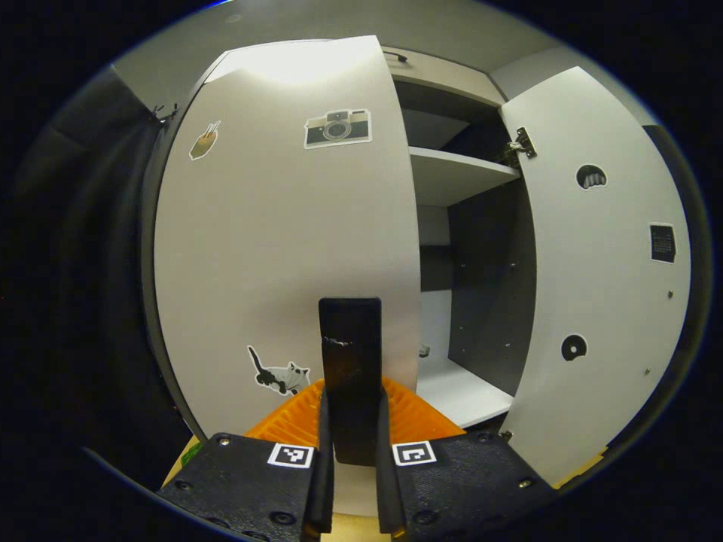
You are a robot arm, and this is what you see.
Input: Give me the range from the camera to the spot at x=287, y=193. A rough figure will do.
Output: roughly 15 centimetres
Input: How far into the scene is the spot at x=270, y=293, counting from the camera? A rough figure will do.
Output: roughly 15 centimetres
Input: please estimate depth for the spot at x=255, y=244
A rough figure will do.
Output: roughly 15 centimetres
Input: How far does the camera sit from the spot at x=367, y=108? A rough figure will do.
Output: roughly 14 centimetres
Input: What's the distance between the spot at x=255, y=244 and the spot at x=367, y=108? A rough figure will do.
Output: roughly 14 centimetres
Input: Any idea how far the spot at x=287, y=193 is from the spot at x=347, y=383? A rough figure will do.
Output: roughly 13 centimetres
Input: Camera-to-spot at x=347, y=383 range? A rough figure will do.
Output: roughly 10 centimetres
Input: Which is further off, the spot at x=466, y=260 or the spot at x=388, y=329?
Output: the spot at x=466, y=260
